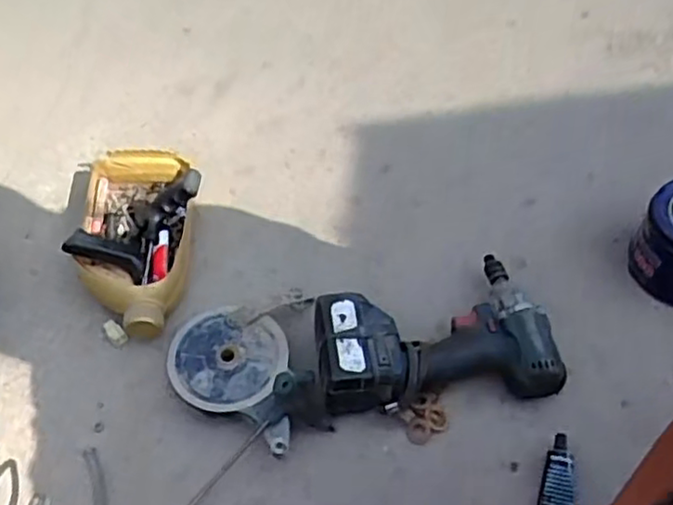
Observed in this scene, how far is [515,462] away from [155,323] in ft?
1.26

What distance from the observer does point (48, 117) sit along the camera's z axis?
0.91 metres

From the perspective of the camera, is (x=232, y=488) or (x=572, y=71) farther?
(x=572, y=71)

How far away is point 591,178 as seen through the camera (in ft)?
2.72

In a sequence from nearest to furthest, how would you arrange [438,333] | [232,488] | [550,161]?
[232,488] < [438,333] < [550,161]

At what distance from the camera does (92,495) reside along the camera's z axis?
0.63 metres

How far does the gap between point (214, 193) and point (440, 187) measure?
0.28 meters

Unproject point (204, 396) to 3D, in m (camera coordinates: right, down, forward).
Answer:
(-0.130, 0.142, 0.662)

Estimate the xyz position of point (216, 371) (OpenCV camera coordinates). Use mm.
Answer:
(-121, 120, 677)

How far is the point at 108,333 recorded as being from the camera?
73.7 cm

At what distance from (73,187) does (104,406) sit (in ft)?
0.99

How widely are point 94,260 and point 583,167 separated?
583 millimetres

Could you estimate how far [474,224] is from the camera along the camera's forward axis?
2.595 feet

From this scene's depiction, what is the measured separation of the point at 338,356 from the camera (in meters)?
0.65

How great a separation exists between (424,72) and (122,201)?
41.4 centimetres

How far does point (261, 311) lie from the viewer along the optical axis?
71.6 cm

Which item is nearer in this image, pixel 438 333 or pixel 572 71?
pixel 438 333

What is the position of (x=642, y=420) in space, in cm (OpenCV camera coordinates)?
(29.3, 16.2, 66.7)

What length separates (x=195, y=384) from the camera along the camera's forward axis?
2.205ft

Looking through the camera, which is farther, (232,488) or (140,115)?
(140,115)

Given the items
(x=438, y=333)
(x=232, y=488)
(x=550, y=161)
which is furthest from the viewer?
(x=550, y=161)

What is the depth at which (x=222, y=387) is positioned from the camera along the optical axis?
0.67 metres

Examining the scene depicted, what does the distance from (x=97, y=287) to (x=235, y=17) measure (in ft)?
1.38
